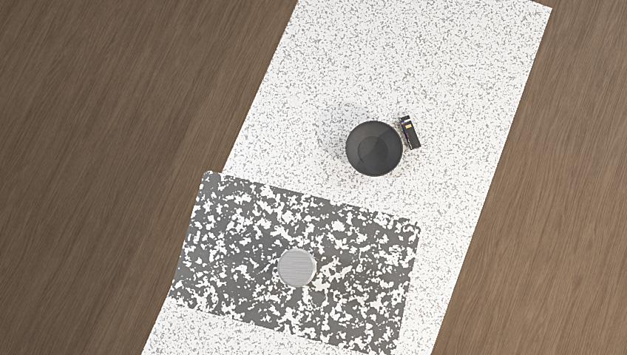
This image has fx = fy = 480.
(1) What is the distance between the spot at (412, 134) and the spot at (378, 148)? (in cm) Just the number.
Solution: 7.3
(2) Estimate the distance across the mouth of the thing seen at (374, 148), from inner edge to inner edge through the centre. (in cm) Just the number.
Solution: 10.9
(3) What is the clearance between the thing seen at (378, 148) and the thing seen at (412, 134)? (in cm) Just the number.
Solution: 2.3
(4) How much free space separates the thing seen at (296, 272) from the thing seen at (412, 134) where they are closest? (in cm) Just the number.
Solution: 28.9
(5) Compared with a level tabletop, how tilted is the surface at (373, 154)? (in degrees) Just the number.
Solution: 0
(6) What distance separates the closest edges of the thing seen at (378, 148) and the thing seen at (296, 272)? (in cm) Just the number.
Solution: 18.3
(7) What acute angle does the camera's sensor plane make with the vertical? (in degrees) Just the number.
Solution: 80
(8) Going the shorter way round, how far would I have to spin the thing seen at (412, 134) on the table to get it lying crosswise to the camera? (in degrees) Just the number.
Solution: 71
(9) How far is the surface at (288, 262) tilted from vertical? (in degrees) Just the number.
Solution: 90
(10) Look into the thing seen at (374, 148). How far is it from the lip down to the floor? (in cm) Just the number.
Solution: 2.6
